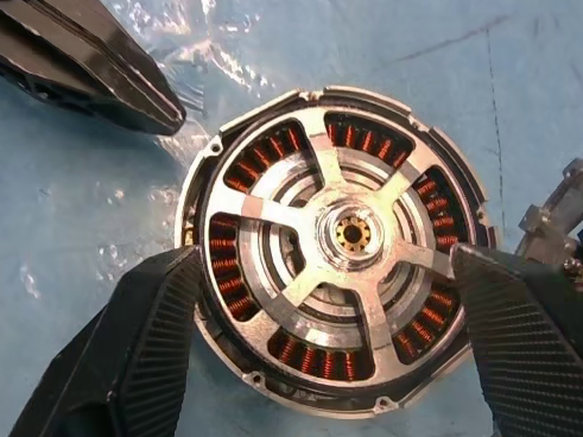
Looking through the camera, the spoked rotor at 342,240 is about 130 mm away.
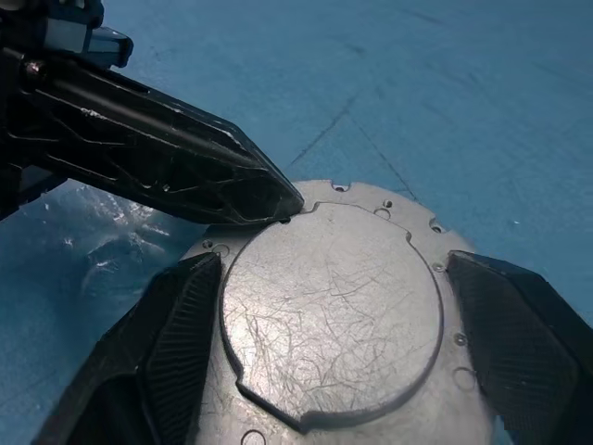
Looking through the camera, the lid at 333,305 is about 90 mm away.
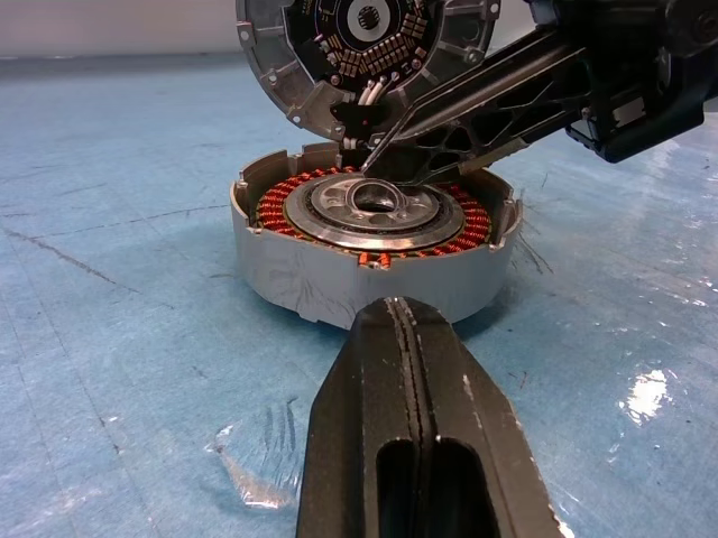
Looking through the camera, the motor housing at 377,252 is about 125 mm away.
